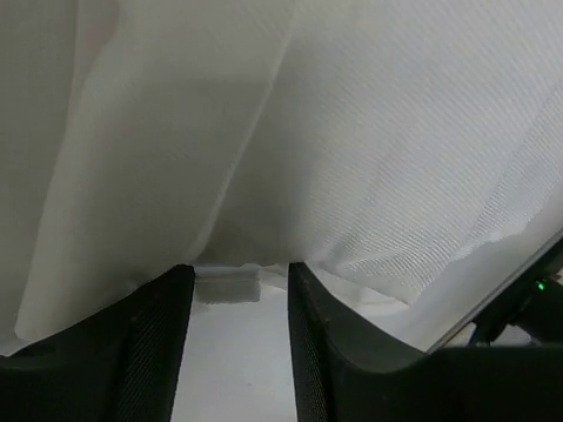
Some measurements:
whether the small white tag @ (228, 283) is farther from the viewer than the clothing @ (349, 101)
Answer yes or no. yes
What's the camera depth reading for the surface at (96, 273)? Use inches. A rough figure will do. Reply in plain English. 5 inches from the camera.
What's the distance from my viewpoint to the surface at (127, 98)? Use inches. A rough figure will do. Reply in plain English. The camera is 4 inches from the surface at (127, 98).
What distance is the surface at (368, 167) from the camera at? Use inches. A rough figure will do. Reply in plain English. Looks like 6 inches.
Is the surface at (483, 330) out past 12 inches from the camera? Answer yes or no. yes
